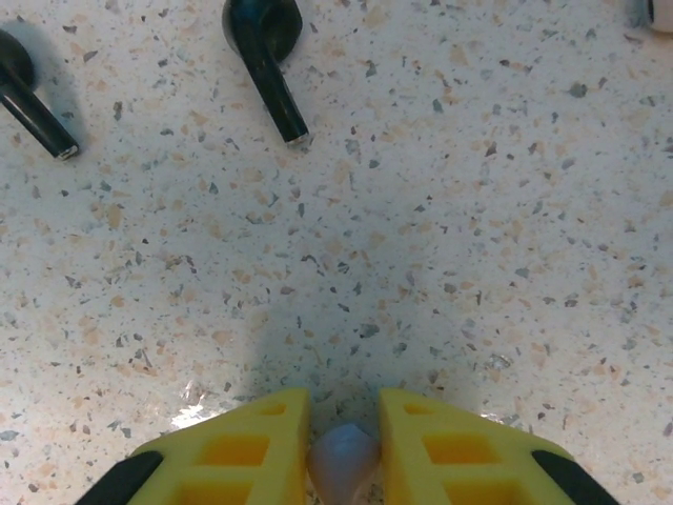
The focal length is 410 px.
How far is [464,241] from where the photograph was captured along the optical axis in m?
0.091

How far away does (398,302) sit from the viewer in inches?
3.64

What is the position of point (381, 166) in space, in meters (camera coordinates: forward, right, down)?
(0.092, 0.010, -0.020)

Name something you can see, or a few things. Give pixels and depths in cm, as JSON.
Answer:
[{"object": "worktop", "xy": [473, 263], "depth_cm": 9.1}]

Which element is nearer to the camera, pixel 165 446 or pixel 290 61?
pixel 165 446

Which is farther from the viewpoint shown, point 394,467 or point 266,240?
point 266,240

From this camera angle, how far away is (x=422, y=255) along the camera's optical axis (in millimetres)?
92

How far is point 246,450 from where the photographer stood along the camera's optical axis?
71 mm

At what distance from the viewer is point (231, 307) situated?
9.4 centimetres

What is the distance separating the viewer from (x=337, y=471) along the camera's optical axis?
0.280 ft

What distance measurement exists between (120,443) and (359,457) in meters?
0.057

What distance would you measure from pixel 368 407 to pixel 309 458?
0.055 ft

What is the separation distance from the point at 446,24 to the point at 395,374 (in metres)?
0.078

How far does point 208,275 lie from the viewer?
3.72 inches

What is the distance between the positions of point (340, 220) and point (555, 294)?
0.051 metres

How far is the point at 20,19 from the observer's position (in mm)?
95

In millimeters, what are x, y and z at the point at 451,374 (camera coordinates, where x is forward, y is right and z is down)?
(92, 26, 26)
